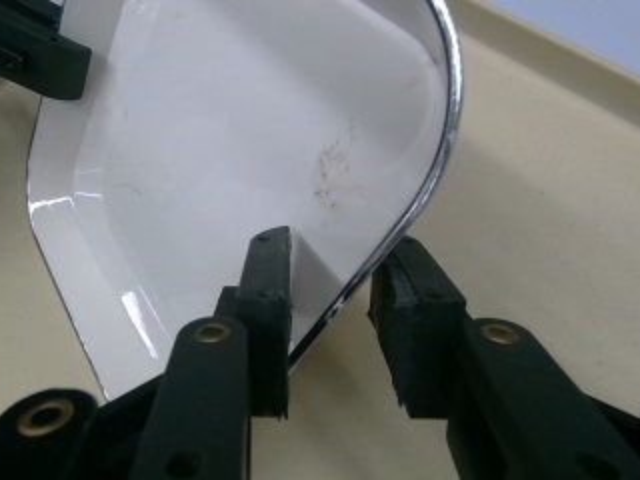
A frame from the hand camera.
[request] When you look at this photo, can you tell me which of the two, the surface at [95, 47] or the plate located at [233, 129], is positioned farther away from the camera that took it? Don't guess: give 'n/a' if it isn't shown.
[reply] The surface at [95, 47]
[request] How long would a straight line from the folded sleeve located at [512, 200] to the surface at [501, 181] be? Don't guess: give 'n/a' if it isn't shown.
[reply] n/a
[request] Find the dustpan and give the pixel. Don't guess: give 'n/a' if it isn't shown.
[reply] n/a
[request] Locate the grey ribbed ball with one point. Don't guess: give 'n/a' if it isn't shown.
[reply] n/a
